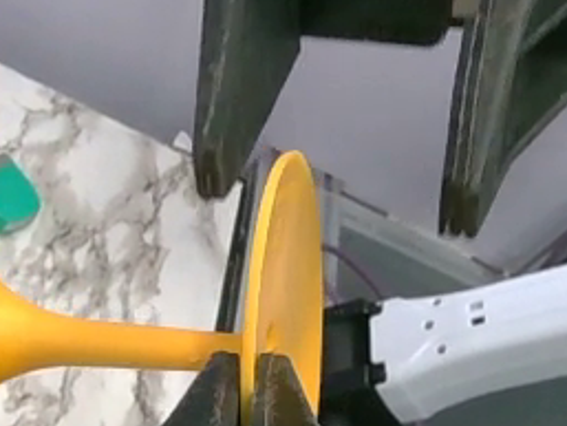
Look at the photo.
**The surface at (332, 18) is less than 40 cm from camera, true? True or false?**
true

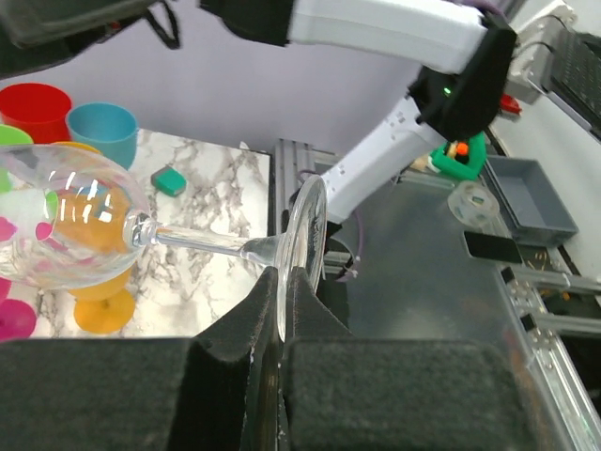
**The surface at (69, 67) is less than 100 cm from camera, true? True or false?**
true

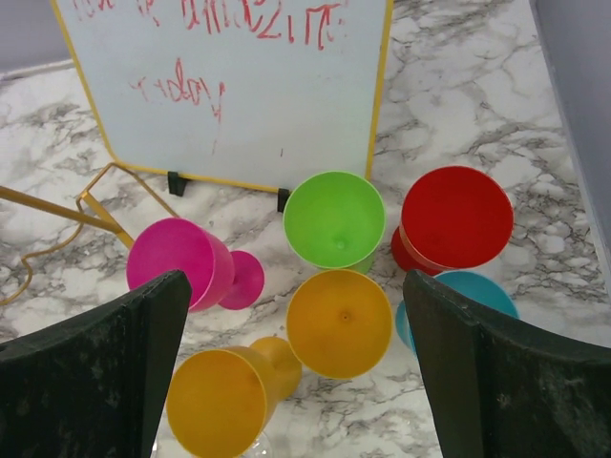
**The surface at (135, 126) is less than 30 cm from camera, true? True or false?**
false

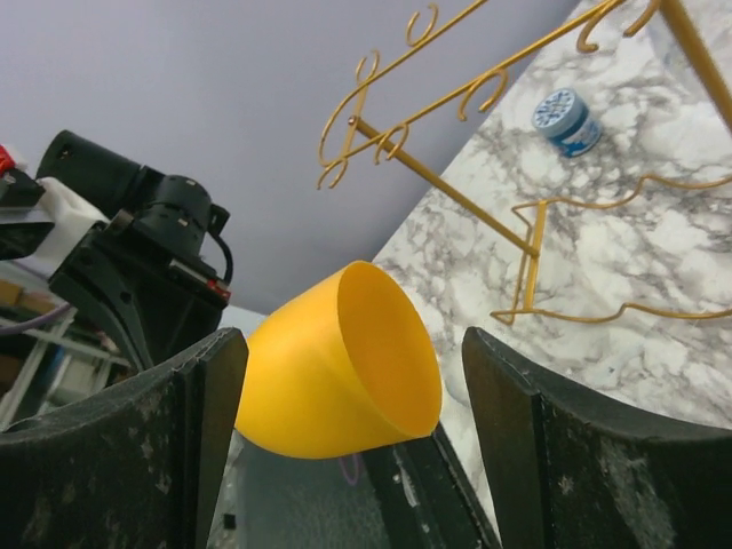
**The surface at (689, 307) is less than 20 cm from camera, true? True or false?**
false

